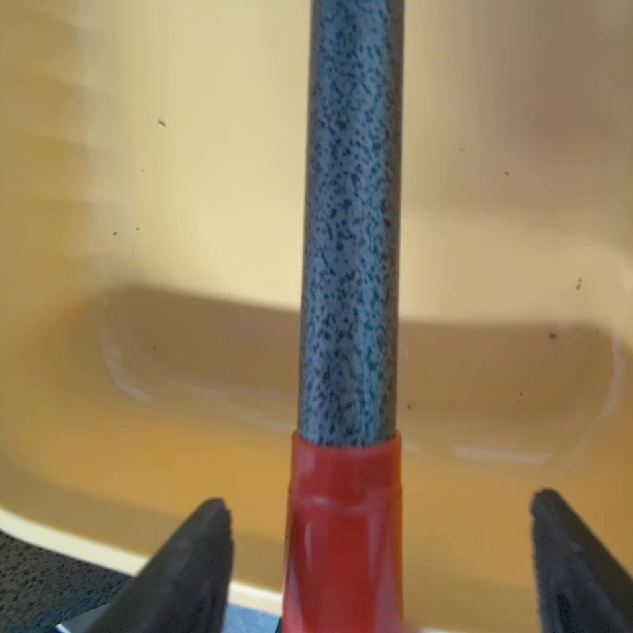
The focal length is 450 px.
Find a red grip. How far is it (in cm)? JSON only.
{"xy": [344, 606], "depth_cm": 7.6}
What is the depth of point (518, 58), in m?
0.151
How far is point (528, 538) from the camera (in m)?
0.127
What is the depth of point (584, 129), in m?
0.149
